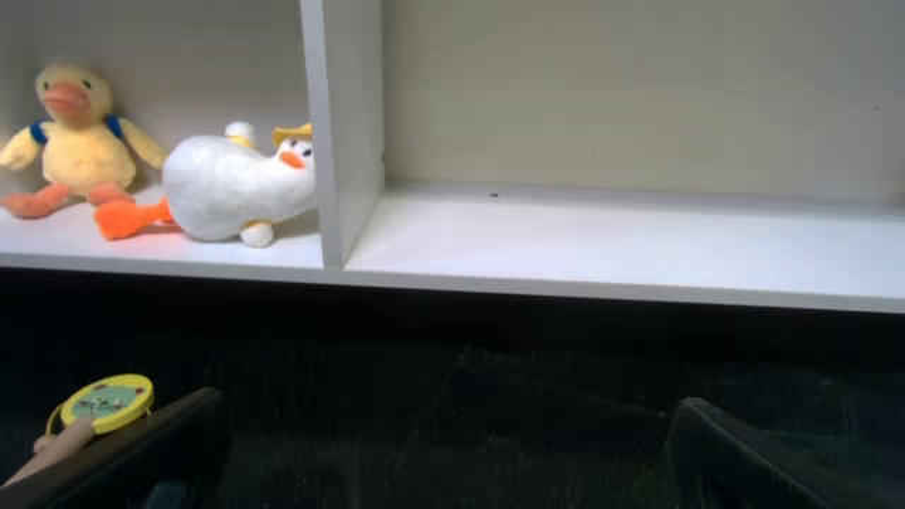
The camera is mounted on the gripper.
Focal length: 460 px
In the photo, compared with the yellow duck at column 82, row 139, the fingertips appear lower.
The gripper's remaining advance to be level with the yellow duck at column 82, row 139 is 303 mm.
